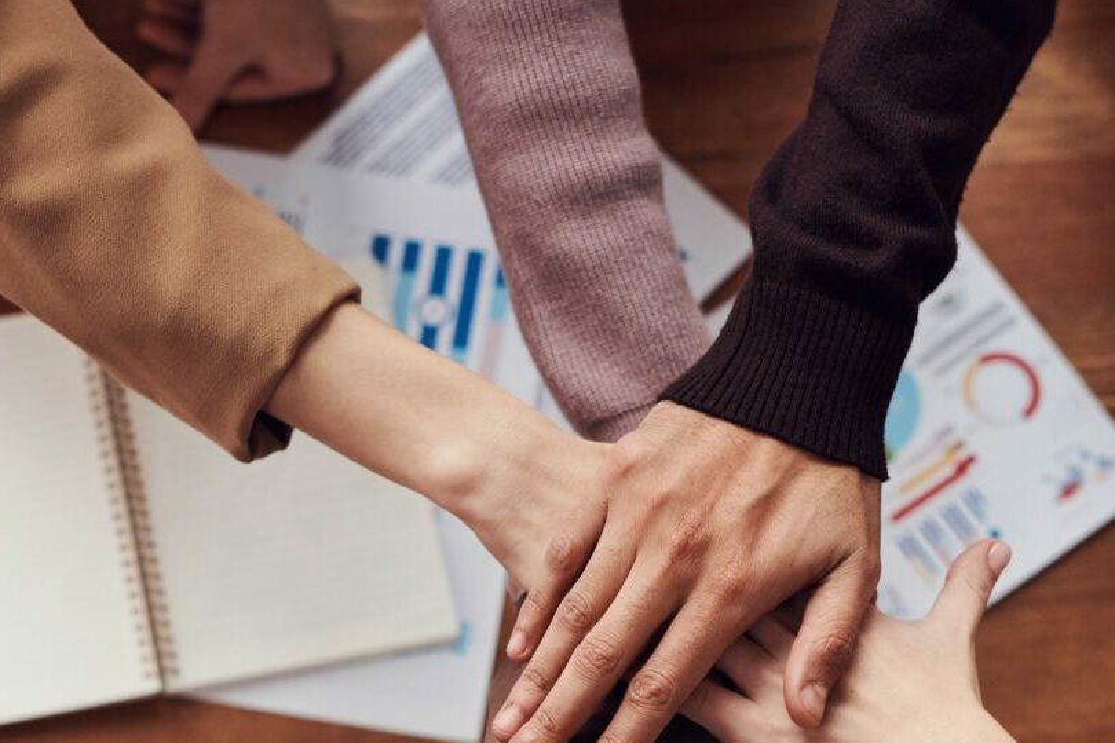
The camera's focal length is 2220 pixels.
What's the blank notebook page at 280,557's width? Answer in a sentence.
It's about 16.0 cm across.
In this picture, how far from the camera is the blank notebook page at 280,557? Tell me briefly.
Roughly 110.1 cm from the viewpoint.
